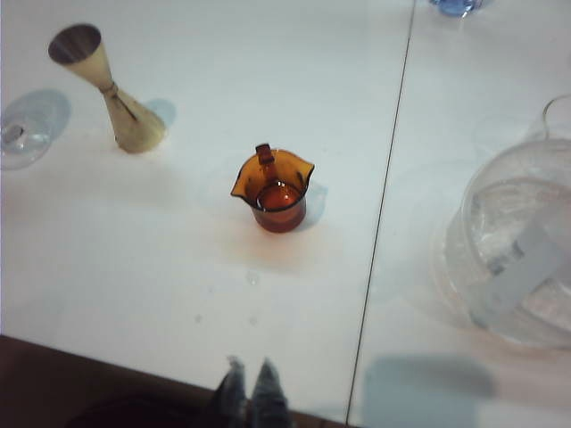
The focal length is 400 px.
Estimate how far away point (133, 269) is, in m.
0.371
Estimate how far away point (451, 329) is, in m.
0.331
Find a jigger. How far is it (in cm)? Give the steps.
Position in the image: (107, 94)
Opposite edges: (63, 29), (154, 146)
Size in the image = sqrt((154 - 63)^2 + (146 - 29)^2) = 148 px
Real size ≈ 12.9 cm
Distance from the camera = focal length * real size / size in the image = 400 * 12.9 / 148 = 34.9 cm
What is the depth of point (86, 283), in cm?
36.9
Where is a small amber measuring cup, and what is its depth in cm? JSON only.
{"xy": [273, 193], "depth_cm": 38.4}
